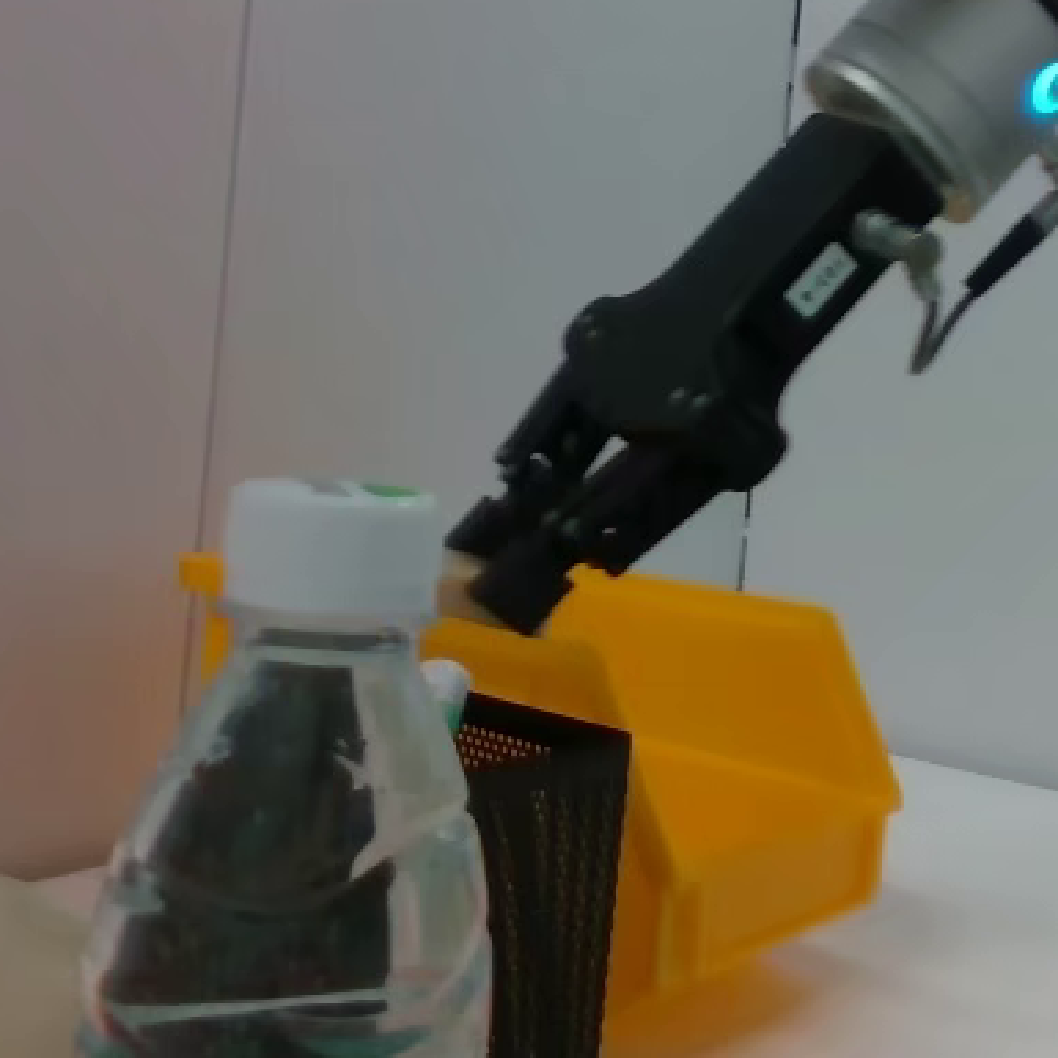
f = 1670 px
- For the slowest grab of the yellow bin at (762, 776), should the gripper parked at the right or left edge of the picture be used?
1) left 2) right
- 1
- To move the bottle cap at (317, 548) toward the frame edge it is already nearest, should the wrist yaw left or right?
1) right 2) left
- 1
